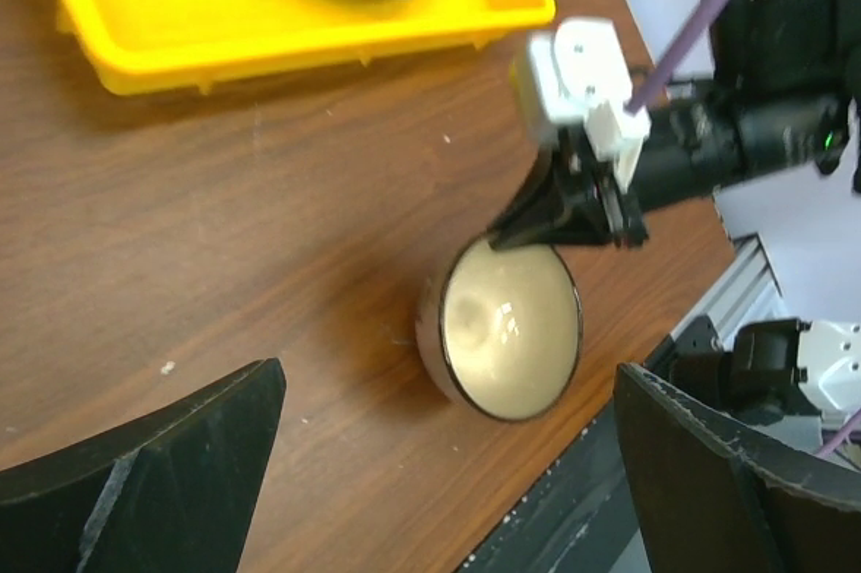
Assuming the white cup stays put, should the yellow tray at (x=170, y=5) be carried down or up in the picture to reach it? down
Which direction must the yellow tray at (x=170, y=5) be moved, horizontally, to be centred in the photograph? right
In the camera image, which side of the white cup is the gripper on: left or right? left
